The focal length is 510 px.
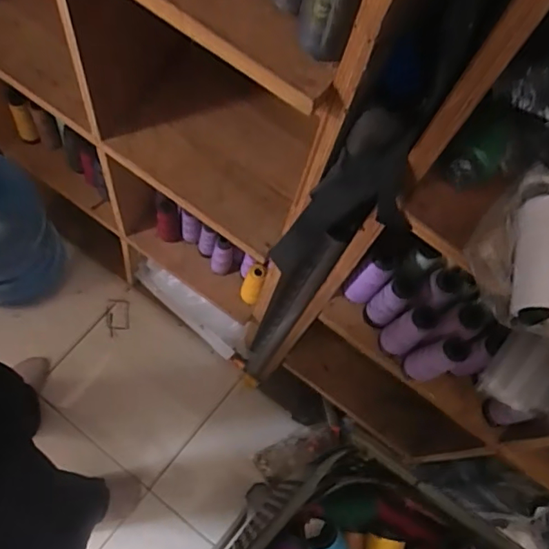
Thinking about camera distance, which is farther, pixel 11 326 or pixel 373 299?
pixel 11 326

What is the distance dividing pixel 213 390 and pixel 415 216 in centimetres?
93.7

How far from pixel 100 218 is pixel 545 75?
903 millimetres

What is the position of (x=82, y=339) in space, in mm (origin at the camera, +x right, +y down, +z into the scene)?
(-518, 178, 1340)

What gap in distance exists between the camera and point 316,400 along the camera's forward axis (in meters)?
1.28

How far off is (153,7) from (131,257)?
0.79 metres

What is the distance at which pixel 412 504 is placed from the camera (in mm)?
595

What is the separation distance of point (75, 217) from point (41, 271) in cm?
19.5

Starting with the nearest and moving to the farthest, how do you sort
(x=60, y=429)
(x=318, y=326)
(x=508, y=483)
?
(x=508, y=483) → (x=318, y=326) → (x=60, y=429)

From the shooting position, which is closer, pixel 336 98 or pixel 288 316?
pixel 336 98

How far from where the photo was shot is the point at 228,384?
1.34 metres

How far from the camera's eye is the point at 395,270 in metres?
0.70

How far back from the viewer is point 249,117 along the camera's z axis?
2.873 feet

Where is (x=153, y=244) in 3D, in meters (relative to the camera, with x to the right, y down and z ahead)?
(-0.262, -0.060, 1.111)

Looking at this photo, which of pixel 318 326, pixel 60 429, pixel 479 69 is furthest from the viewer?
pixel 60 429

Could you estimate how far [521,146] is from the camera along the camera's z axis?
19.68 inches

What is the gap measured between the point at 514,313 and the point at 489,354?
224 mm

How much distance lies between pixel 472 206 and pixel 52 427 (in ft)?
3.79

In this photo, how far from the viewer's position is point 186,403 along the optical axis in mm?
1329

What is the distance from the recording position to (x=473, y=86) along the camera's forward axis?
42.3 centimetres

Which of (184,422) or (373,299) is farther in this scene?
(184,422)

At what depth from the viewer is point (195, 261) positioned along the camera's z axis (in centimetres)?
110.9

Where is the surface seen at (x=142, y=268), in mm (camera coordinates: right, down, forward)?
(-320, -9, 1232)
